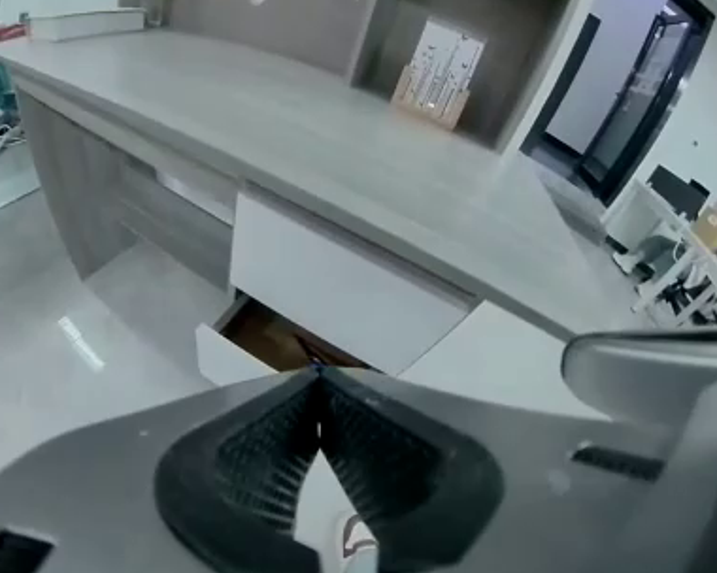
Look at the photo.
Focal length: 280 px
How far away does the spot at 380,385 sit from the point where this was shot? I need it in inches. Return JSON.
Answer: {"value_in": 4.0}
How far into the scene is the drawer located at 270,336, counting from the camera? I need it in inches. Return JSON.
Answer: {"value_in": 15.3}
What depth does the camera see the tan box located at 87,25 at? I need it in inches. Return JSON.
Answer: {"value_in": 9.0}
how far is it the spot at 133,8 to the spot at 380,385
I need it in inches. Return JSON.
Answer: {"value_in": 30.4}
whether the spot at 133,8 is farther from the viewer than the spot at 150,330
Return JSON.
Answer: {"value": false}
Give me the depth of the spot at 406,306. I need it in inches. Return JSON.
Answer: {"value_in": 8.9}
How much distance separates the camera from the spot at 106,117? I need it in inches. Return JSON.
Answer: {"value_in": 8.0}
